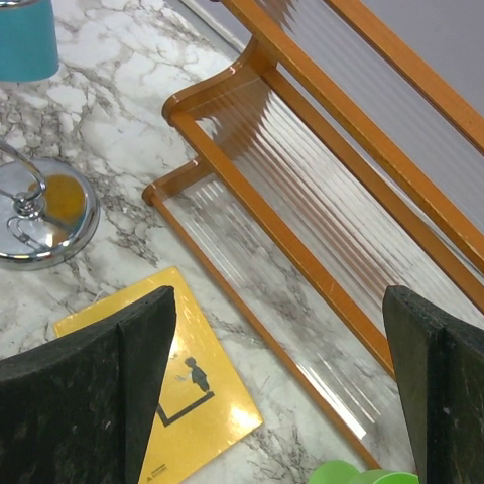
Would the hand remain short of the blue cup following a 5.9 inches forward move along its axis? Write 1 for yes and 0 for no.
1
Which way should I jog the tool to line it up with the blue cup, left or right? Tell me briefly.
Confirmed: left.
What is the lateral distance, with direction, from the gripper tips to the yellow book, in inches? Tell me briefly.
4 inches left, roughly.
